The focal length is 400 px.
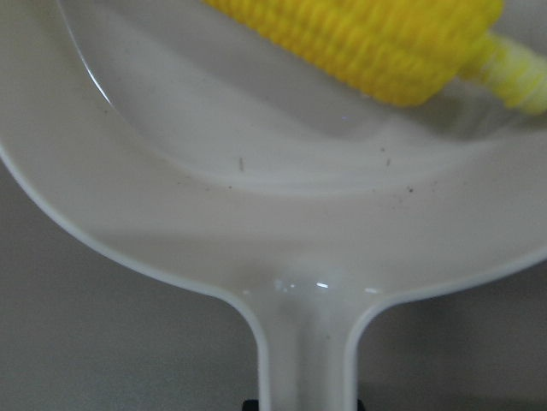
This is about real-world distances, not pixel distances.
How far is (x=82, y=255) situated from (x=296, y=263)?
4.68 inches

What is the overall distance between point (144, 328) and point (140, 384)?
0.034 m

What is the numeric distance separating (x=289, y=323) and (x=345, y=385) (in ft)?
0.102

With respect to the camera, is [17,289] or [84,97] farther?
[17,289]

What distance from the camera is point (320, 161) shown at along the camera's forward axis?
160mm

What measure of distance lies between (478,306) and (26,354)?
9.29 inches

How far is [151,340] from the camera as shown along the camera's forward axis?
8.07 inches

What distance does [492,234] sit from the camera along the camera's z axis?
129 mm

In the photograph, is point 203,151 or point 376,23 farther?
point 203,151

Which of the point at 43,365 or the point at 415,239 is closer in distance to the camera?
the point at 415,239

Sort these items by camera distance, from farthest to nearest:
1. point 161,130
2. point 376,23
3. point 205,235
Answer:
point 161,130 > point 205,235 > point 376,23

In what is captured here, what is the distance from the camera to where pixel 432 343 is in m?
0.179

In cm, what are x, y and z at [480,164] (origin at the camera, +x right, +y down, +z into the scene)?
(7.5, -1.6, 14.5)

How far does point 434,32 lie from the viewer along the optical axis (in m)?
0.122

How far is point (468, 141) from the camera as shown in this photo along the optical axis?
0.148 meters

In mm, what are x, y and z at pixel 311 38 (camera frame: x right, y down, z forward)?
(13, -57, 134)

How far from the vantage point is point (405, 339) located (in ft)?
0.593

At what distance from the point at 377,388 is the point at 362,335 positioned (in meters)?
0.028

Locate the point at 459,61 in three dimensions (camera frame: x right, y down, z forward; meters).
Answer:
(0.059, -0.046, 0.126)

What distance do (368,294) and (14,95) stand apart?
0.147 m

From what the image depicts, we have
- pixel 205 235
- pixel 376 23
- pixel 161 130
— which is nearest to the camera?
pixel 376 23

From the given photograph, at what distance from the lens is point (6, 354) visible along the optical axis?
22.4 centimetres

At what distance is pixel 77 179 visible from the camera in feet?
0.484
